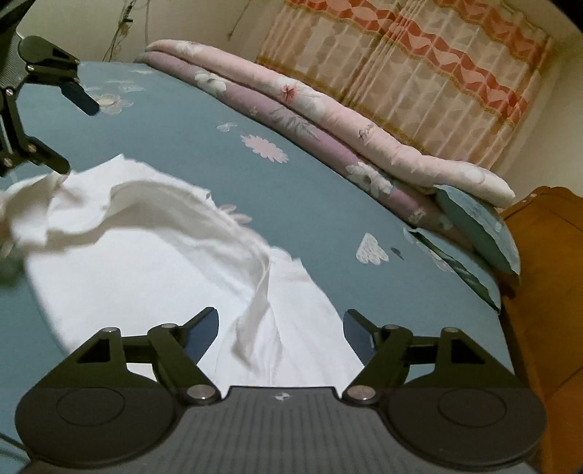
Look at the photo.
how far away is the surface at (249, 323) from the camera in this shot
0.265 m.

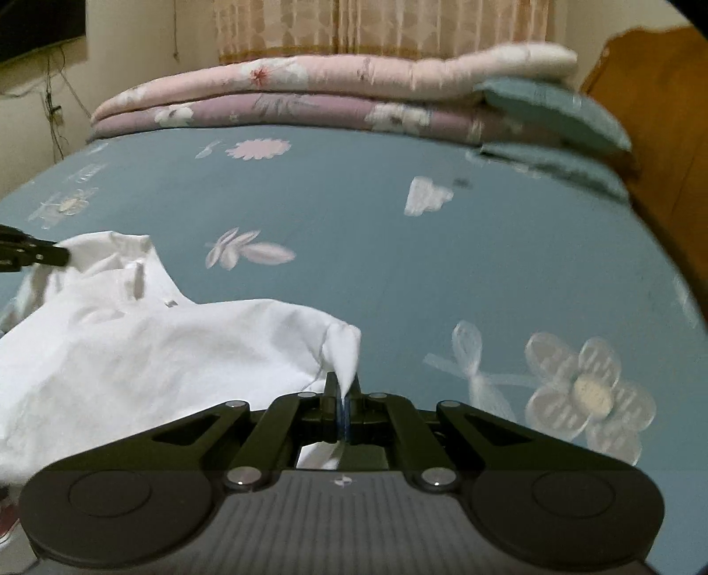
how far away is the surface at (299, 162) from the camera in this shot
0.583 m.

